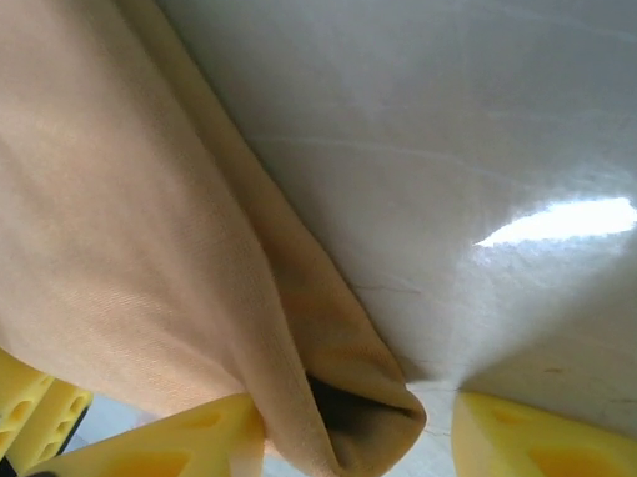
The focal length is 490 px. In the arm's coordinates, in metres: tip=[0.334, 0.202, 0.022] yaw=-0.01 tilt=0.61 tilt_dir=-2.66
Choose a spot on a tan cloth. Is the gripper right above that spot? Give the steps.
Tan cloth: pixel (133, 256)
Spot straight below the gripper: (355, 417)
Gap right in the picture ≈ -0.048 m
Gap up in the picture ≈ 0.022 m
Picture right, in the arm's axes = (cos(yaw), sin(yaw)) = (cos(-0.01), sin(-0.01)) = (1.000, -0.010)
Picture up, in the arm's axes = (-sin(yaw), cos(yaw)) = (0.010, 1.000)
Move = gap right × picture right + gap up × picture up = -0.048 × (1.000, -0.010) + 0.022 × (0.010, 1.000) = (-0.048, 0.022) m
New position = tip + move = (0.334, 0.202) + (-0.048, 0.022) = (0.286, 0.224) m
Distance to move = √((-0.048)² + 0.022²) = 0.053 m
Lined up (within 0.02 m)? 0.053 ≥ 0.02, so no
